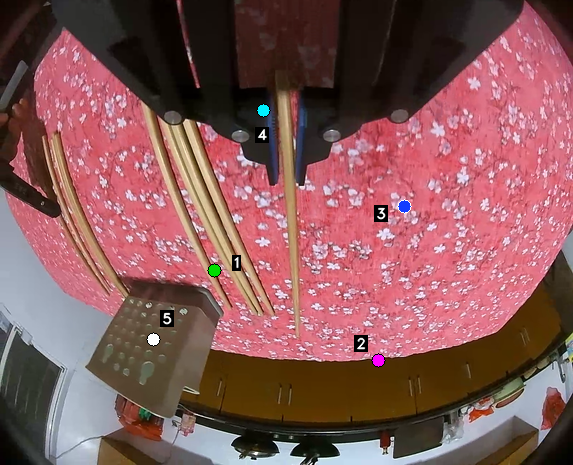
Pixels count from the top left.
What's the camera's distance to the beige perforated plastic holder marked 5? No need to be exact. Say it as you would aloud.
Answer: Seventeen centimetres.
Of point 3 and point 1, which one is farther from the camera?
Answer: Point 1.
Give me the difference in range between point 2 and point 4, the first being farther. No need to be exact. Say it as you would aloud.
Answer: One hundred centimetres.
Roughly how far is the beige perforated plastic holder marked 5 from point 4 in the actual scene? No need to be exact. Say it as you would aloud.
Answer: Twenty-two centimetres.
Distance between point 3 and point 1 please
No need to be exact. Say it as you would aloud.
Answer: Seventeen centimetres.
